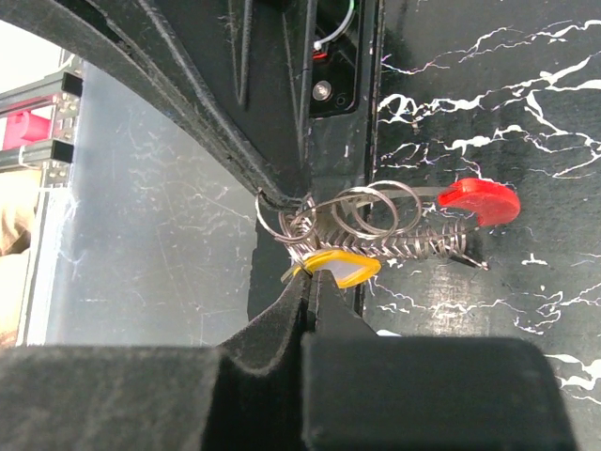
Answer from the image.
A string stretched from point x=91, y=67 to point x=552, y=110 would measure 65.9cm.
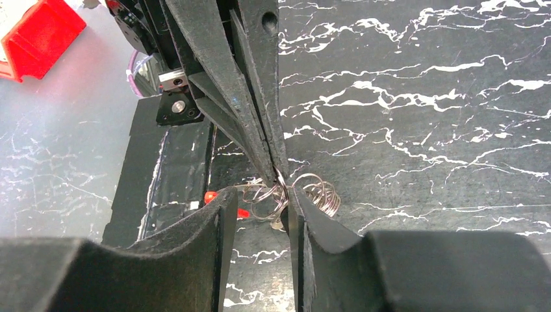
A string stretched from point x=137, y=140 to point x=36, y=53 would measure 31.0cm.
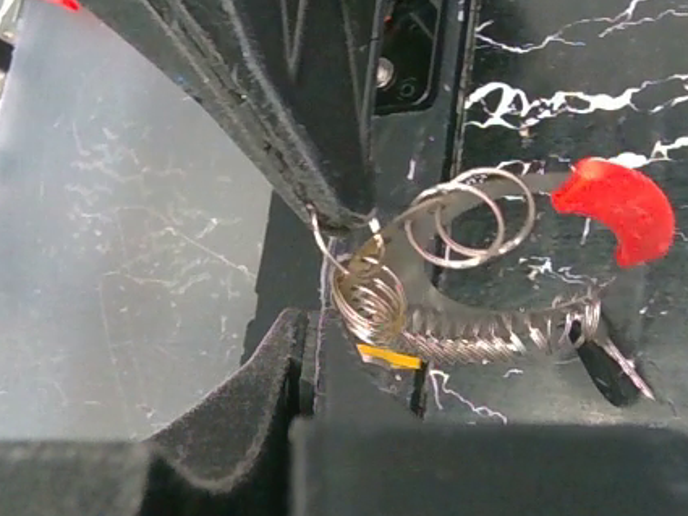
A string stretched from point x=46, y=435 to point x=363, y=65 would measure 45.6cm.
